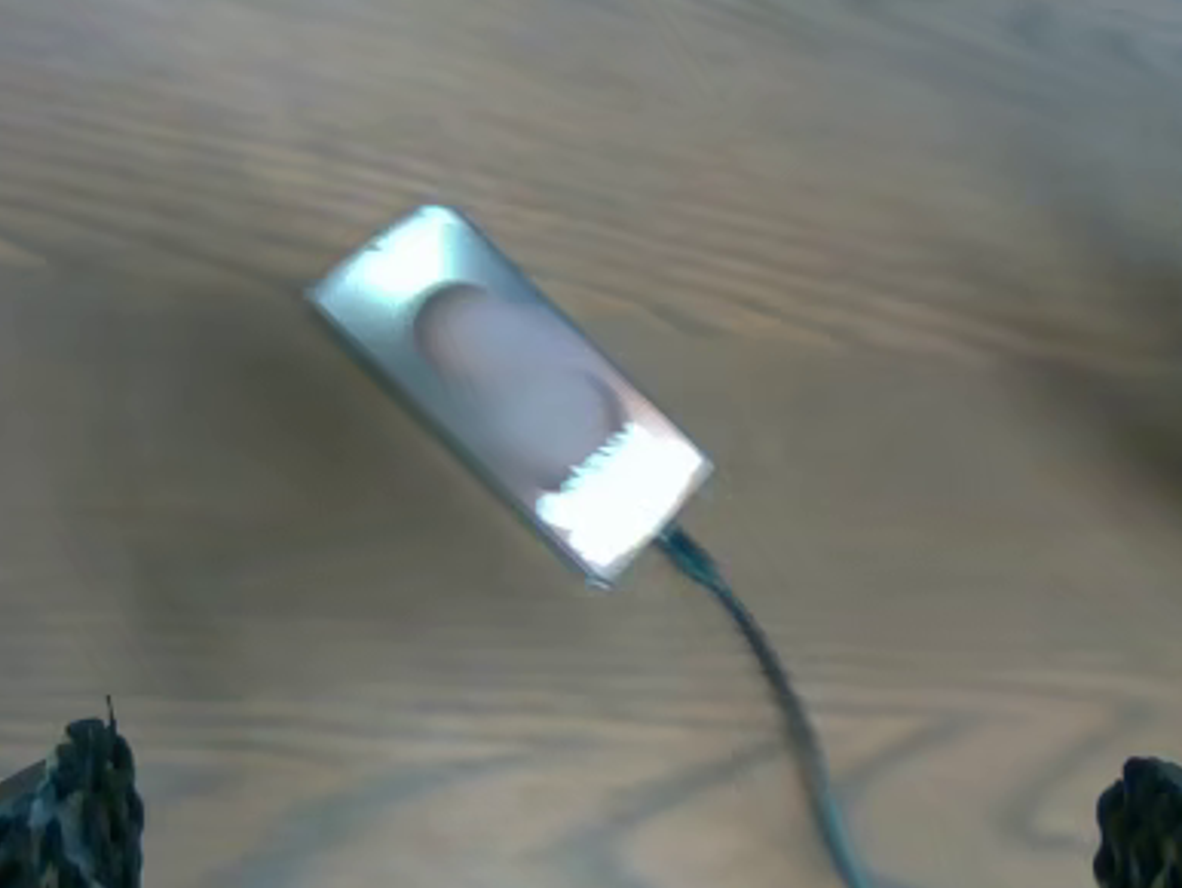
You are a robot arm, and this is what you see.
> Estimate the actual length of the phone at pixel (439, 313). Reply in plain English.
close to 16.2cm
